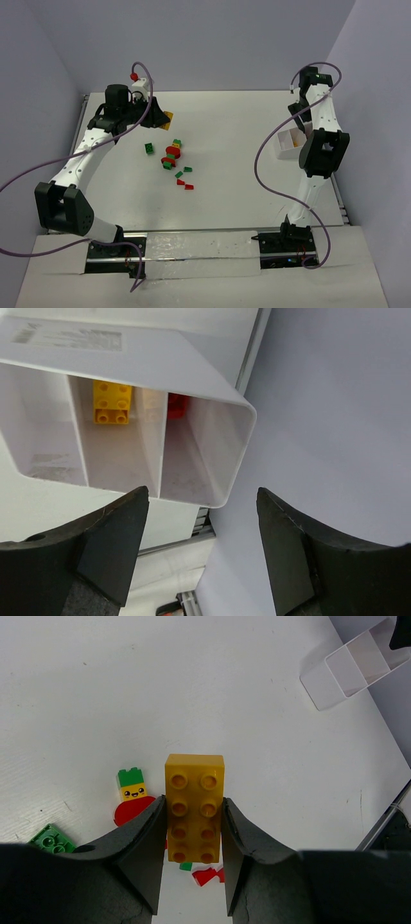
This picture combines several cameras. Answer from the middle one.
Query: Determine whether the yellow lego at (112, 403) is within 22 centimetres of the end-effector fingertips.
Result: yes
